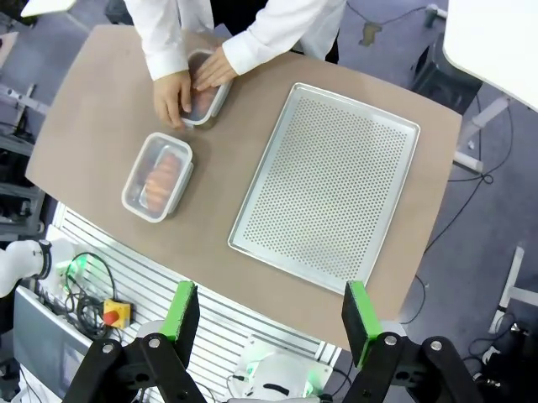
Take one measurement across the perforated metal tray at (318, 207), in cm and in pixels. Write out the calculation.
True size ≈ 30.9 cm
Edges: (260, 160), (392, 214)
Size in the image = √((392 - 260)² + (214 - 160)²) = 143 px
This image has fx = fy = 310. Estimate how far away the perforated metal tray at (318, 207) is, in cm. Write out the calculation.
Depth = focal length × true size / size in the image = 310 × 30.9 / 143 = 67.0 cm
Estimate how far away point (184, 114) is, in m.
0.69
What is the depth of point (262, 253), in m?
0.65
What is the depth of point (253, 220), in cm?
66.1
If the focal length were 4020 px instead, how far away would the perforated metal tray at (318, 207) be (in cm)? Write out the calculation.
Depth = focal length × true size / size in the image = 4020 × 30.9 / 143 = 868.7 cm
